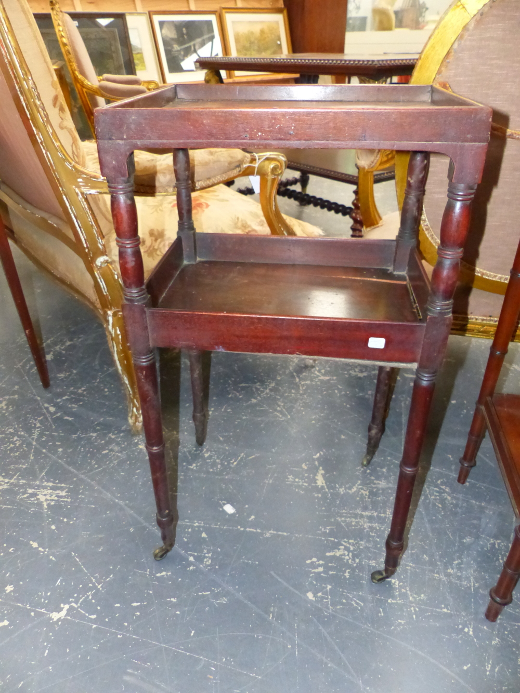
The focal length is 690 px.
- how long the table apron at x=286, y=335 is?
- 38.2 centimetres
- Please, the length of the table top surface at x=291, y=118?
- 48.3 centimetres
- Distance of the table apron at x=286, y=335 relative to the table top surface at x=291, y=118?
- 29.3 centimetres
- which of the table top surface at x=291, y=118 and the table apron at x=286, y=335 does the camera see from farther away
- The table apron
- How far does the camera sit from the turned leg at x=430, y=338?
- 93.4 centimetres
